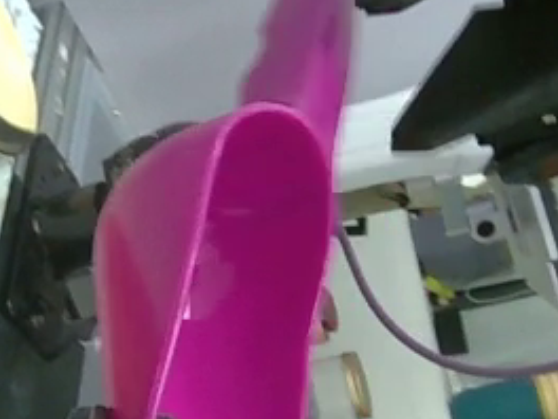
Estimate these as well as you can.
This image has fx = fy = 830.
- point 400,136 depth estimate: 254 mm
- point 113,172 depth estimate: 615 mm
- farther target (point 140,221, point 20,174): point 20,174
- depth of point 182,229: 149 mm
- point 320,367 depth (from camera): 1026 mm
